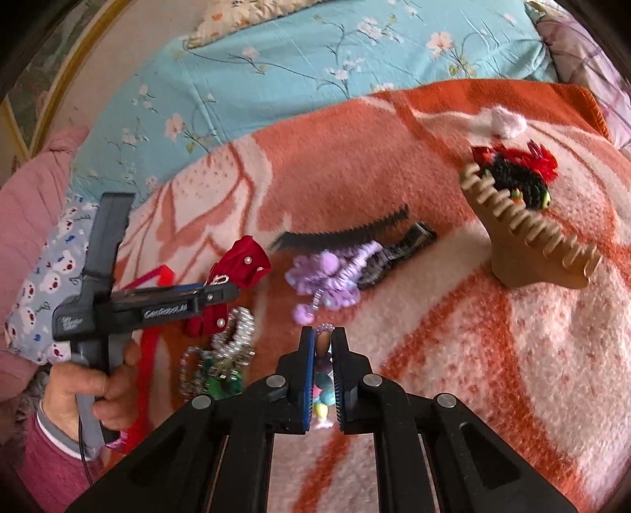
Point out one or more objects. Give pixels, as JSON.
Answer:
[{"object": "bead strand", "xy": [322, 388]}]

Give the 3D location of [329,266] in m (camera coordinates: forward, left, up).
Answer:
(0.183, -0.007, 0.004)

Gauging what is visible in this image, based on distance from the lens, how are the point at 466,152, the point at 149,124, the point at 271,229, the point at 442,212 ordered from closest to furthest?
the point at 442,212
the point at 466,152
the point at 271,229
the point at 149,124

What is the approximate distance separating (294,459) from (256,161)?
0.425m

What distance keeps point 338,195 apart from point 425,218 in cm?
11.6

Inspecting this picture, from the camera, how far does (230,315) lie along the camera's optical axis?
25.1 centimetres

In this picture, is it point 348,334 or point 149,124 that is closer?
point 348,334

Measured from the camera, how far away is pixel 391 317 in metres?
0.162

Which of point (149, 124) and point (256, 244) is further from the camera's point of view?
point (149, 124)

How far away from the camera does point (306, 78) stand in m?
0.346

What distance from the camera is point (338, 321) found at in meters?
0.182

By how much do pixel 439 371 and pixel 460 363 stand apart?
0.044 ft

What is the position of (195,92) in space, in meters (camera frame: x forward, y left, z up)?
(0.342, 0.249, 0.356)

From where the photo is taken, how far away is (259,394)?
66 millimetres

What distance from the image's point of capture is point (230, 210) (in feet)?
1.237

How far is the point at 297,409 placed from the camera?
6.4cm

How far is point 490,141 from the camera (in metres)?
0.214

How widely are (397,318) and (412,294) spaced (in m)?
0.021
